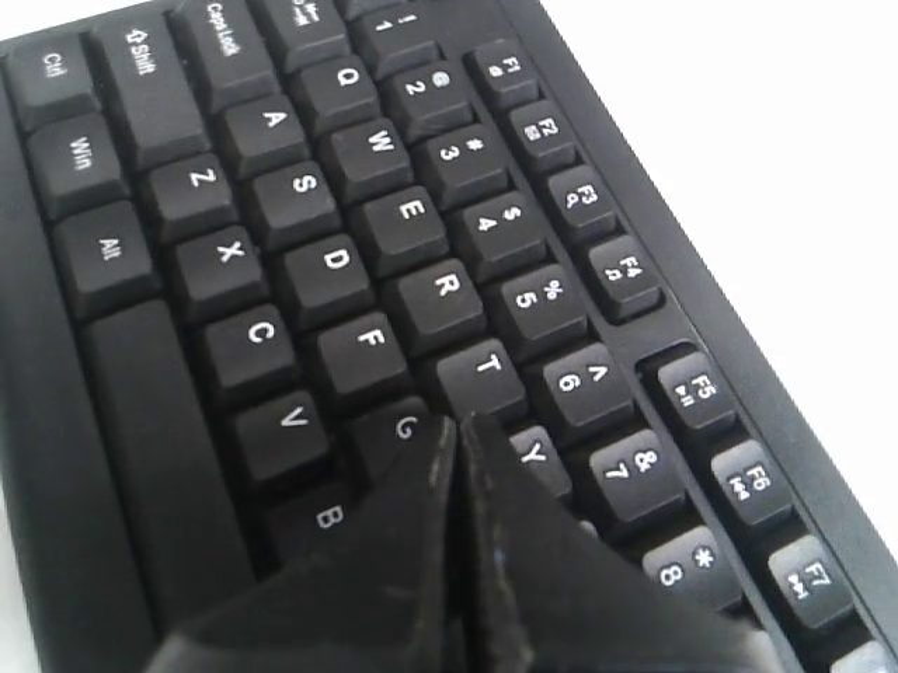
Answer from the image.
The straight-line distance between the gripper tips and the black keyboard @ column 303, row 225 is 6.4 centimeters.
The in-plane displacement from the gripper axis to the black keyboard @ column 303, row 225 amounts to 3.1 centimeters to the left and 4.0 centimeters up.
